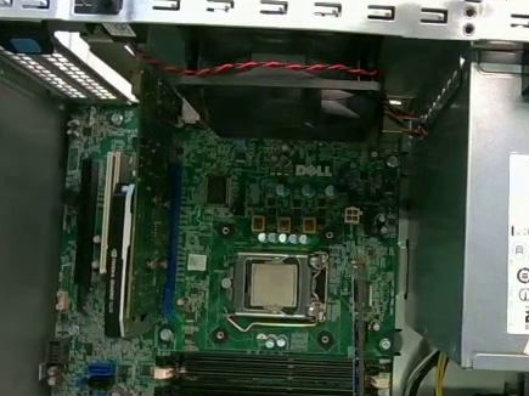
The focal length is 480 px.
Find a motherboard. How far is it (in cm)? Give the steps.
Position in the image: (229, 276)
Edges: (62, 252), (395, 285)
Apparent size = sqrt((395 - 62)^2 + (285 - 252)^2) = 335 px
Actual size: about 24.1 cm
Depth = focal length * actual size / apparent size = 480 * 24.1 / 335 = 34.5 cm
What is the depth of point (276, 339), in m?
0.34
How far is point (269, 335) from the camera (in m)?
0.34
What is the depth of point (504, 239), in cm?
20.8
